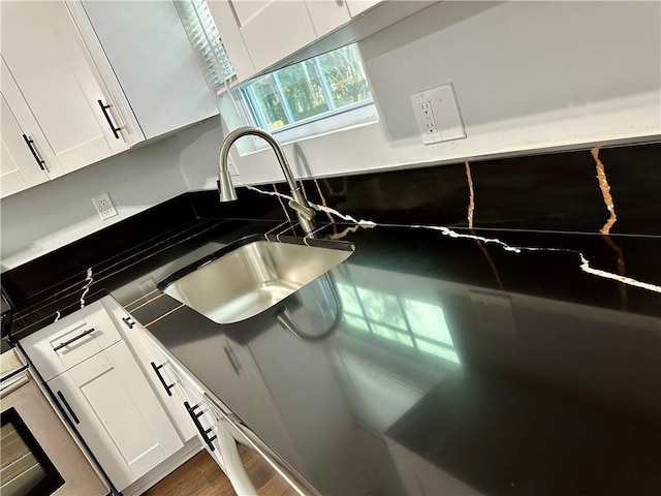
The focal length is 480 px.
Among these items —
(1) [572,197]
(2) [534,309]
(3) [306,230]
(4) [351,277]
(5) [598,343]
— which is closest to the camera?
(5) [598,343]

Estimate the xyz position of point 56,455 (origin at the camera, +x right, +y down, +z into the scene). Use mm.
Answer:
(-985, 744, 1714)

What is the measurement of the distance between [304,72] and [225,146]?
51 cm

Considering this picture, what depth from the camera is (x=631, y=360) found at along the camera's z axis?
0.59 metres

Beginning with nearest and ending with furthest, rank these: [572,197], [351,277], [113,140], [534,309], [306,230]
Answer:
[534,309], [572,197], [351,277], [306,230], [113,140]

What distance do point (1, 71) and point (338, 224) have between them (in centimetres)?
137

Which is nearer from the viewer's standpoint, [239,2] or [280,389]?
[280,389]

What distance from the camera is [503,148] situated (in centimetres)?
99

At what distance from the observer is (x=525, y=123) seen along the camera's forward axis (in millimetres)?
936

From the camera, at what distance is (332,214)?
5.19ft

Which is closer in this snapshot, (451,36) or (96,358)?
(451,36)

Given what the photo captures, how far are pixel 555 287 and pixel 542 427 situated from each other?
0.34m

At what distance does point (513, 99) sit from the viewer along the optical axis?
0.94m

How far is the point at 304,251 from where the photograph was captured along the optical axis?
1555 mm

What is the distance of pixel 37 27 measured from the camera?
1745mm

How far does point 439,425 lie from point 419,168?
0.73 metres

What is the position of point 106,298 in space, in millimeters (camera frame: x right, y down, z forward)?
(-866, 194, 1849)

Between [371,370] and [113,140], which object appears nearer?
[371,370]

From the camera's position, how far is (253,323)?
105 cm

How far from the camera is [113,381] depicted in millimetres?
1872

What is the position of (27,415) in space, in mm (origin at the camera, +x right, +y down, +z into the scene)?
(-1040, 576, 1638)

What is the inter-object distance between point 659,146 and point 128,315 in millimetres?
1482

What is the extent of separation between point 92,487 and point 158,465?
0.91ft
